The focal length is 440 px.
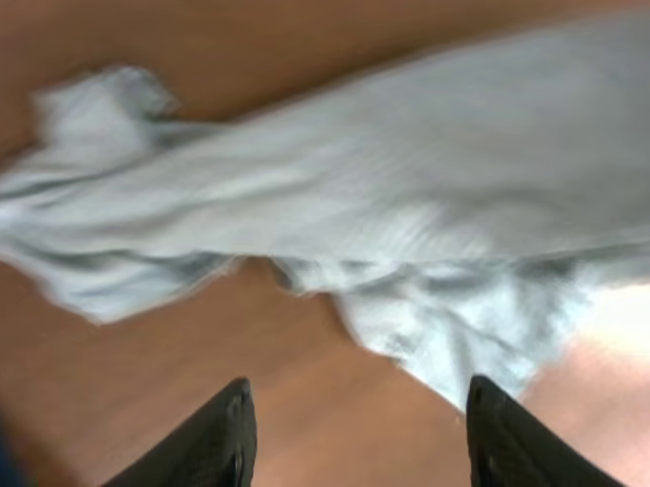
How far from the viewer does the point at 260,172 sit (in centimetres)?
30.4

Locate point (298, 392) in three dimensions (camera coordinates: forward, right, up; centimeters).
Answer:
(31.3, -1.8, -10.6)

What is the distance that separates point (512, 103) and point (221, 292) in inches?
9.98

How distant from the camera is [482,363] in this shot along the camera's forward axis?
325mm

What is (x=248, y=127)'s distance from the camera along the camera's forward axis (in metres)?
0.30

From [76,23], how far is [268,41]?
12.0 cm

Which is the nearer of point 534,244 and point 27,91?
point 27,91

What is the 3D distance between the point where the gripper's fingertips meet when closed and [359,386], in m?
0.23

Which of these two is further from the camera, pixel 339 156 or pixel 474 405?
pixel 339 156

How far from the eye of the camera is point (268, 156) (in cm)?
30.4

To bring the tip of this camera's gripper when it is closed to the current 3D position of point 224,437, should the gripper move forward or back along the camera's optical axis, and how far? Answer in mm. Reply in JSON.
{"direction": "back", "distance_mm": 19}

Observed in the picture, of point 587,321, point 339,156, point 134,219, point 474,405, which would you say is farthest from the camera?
point 587,321

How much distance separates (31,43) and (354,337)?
0.28 m

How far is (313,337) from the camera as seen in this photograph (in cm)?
31.3

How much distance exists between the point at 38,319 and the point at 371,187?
23.4cm

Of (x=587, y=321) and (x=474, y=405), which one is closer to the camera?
(x=474, y=405)

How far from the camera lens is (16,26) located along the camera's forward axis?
289 mm

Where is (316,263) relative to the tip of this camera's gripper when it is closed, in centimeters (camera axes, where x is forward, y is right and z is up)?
(20.9, -1.3, 2.0)

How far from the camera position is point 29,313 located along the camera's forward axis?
0.30 metres

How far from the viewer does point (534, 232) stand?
1.067ft

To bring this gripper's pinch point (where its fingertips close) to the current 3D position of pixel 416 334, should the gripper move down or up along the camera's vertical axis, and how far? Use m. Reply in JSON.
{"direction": "down", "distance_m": 0.033}

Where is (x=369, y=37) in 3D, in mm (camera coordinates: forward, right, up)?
(308, 32, 146)

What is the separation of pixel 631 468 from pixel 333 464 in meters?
0.25

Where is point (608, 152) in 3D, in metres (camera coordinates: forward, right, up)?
(0.329, 0.225, 0.073)

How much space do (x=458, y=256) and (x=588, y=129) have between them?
146mm

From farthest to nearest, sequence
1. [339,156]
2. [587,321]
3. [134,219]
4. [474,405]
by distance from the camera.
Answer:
[587,321], [339,156], [134,219], [474,405]

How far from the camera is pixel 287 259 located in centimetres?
30.5
